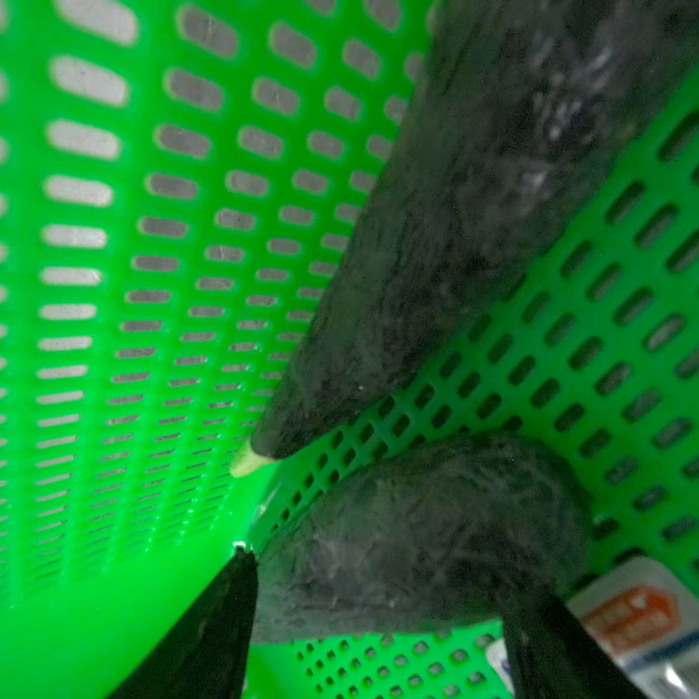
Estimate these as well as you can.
To push the green basket seen at column 109, row 168 out of the shot without it ever being centred, should the camera turn right or left?
right
One statement says the green basket seen at column 109, row 168 is right of the image centre; another says it is left. Which should be rejected, the first or the second?
the first
